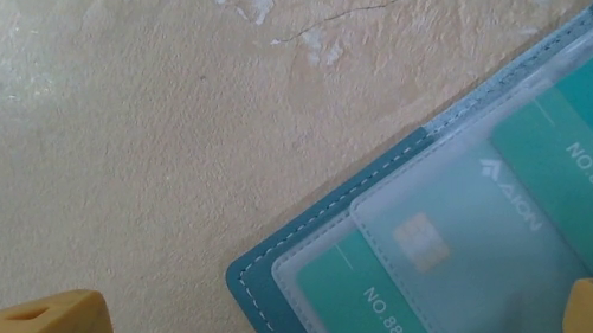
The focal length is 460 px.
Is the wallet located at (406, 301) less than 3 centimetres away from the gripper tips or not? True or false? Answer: true
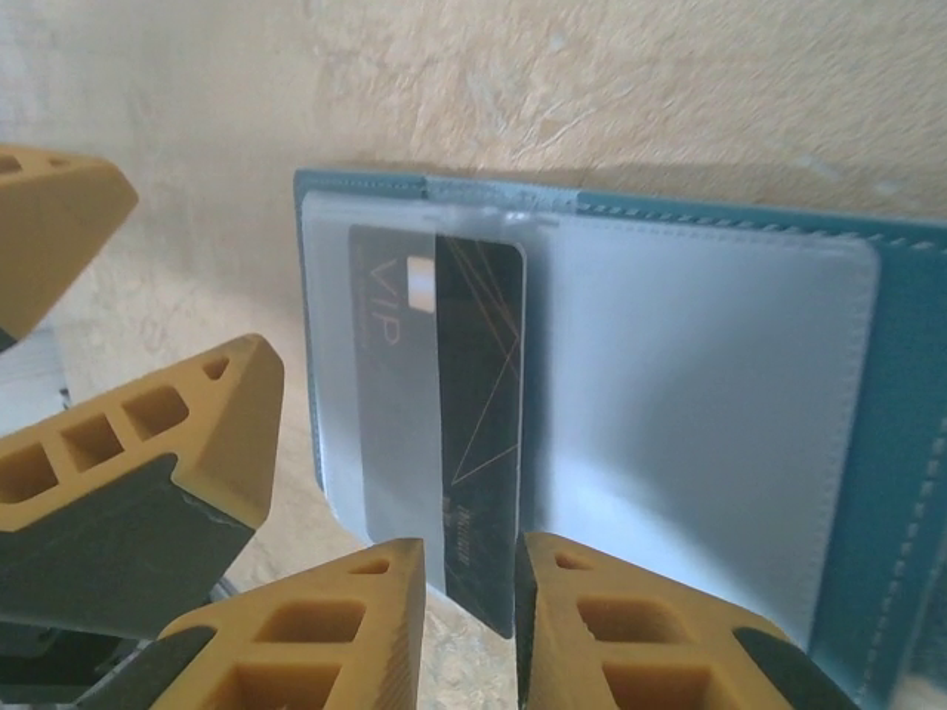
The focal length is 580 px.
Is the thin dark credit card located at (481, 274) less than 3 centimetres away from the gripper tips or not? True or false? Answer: false
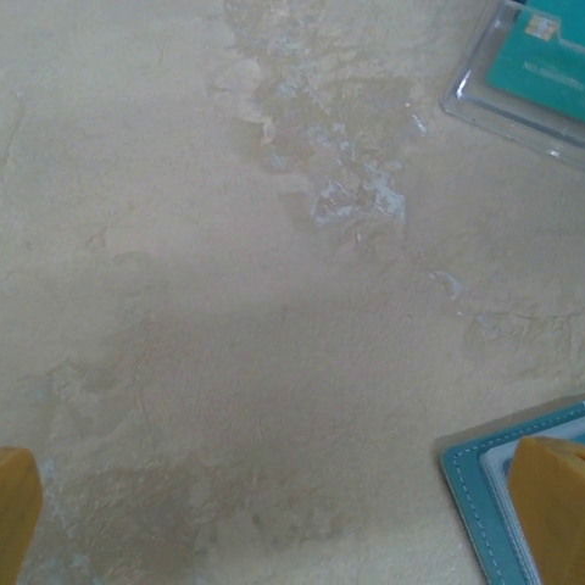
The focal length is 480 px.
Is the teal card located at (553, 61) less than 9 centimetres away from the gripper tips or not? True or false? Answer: false
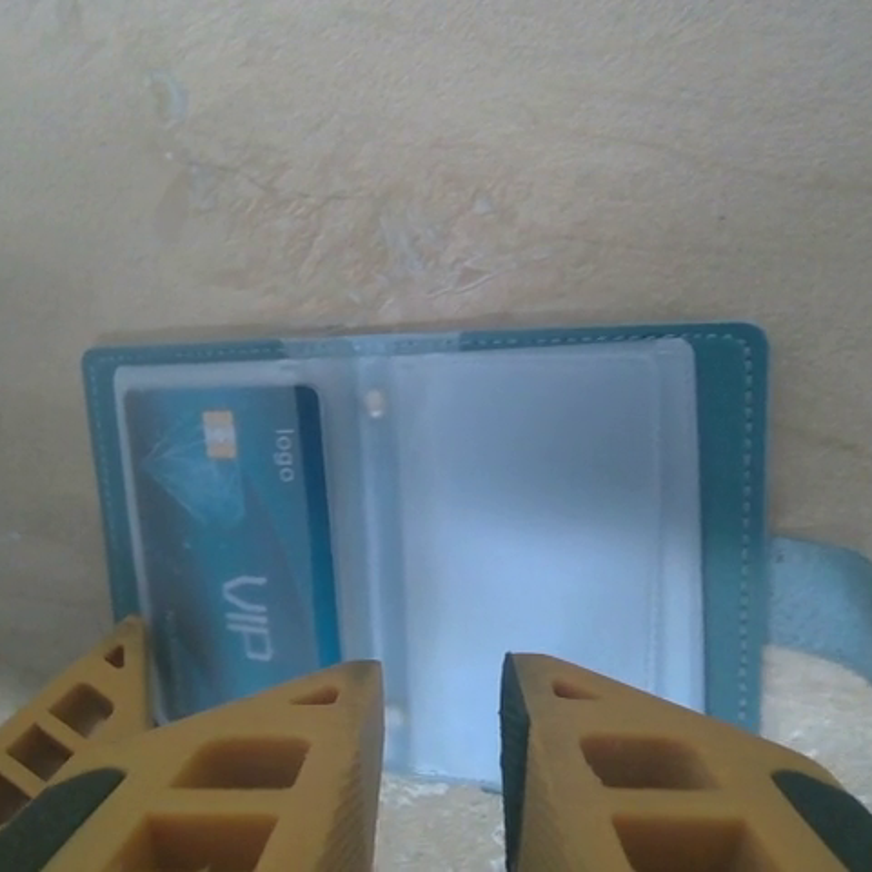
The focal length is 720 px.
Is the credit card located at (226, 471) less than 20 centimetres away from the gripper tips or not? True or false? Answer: true
